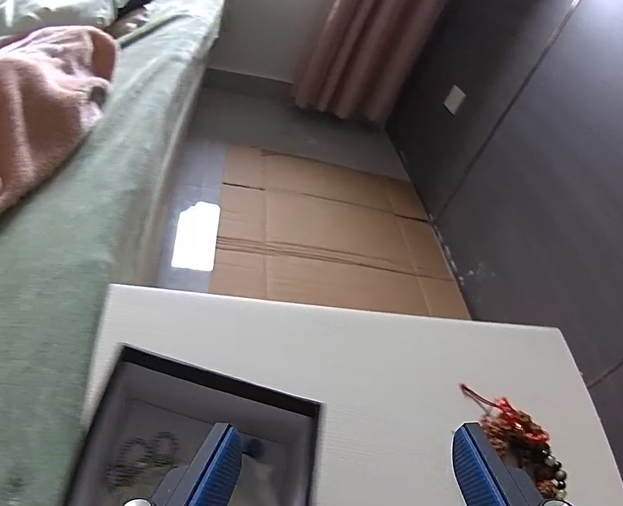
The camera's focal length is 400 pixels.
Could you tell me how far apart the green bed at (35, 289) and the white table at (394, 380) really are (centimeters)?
26.6 cm
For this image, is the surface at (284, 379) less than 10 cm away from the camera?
No
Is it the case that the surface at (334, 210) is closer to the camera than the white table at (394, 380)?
No
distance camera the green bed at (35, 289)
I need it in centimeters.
23.4 cm
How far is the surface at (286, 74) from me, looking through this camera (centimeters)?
156.5 cm
